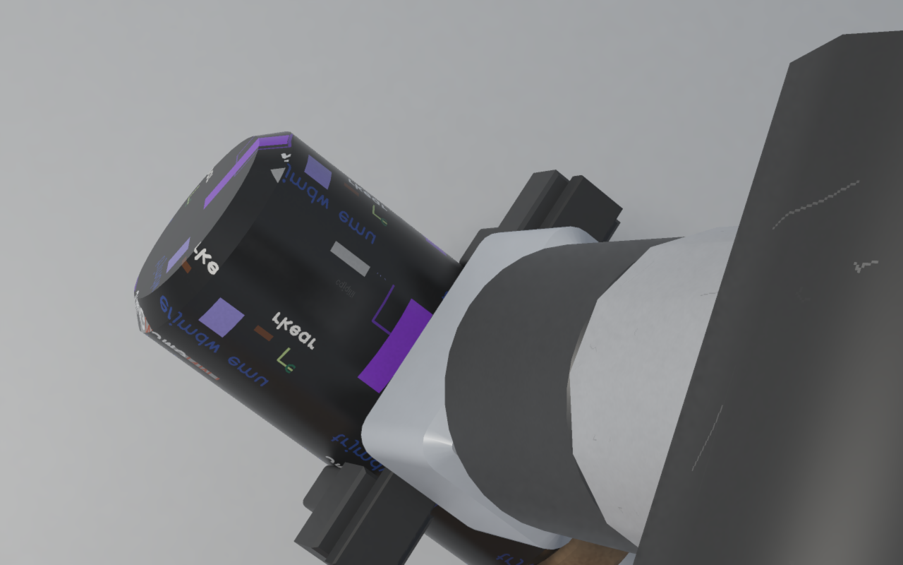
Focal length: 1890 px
| depth to pixel (500, 562) | 48.3cm |
| pixel (576, 555) depth (from camera) | 48.1cm |
| viewer distance to pixel (621, 558) | 48.4cm |
| pixel (500, 562) → pixel (621, 558) length | 3.1cm |
| pixel (337, 335) distance to camera | 45.0cm |
